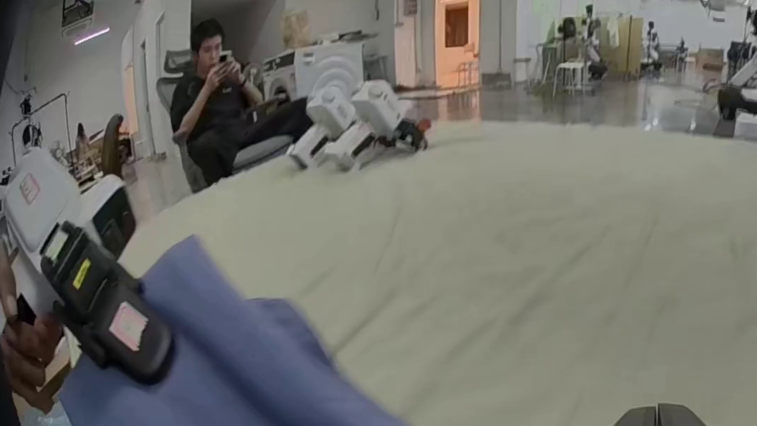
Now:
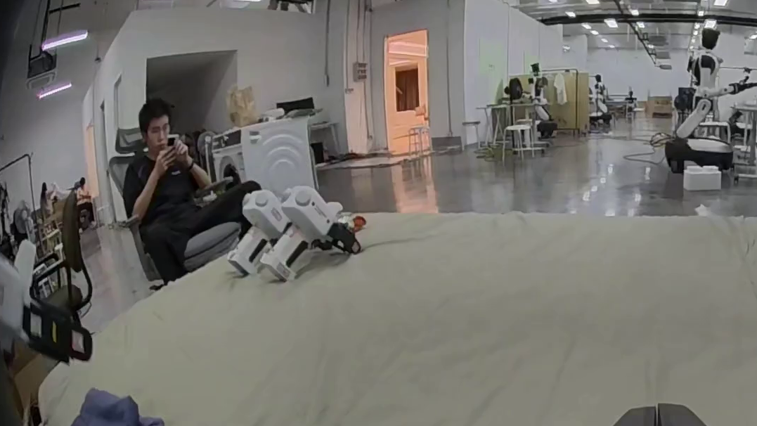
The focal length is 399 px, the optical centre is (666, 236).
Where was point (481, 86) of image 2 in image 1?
[533, 25]
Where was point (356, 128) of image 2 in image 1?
[405, 62]
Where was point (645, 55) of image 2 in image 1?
[699, 6]
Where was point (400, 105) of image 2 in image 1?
[449, 42]
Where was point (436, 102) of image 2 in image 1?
[486, 39]
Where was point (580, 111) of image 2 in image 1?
[632, 55]
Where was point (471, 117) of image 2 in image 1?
[523, 54]
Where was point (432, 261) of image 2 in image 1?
[504, 155]
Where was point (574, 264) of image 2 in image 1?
[647, 165]
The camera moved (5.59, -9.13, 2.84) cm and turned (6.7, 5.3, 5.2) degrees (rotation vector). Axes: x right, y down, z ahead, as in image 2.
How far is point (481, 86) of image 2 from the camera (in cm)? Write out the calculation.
Same point in image 1: (533, 25)
Lens distortion: too large to triangulate
Estimated depth ≈ 611.0 cm
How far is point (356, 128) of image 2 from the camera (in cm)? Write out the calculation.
Same point in image 1: (405, 62)
Lens distortion: too large to triangulate
Estimated depth ≈ 547.2 cm
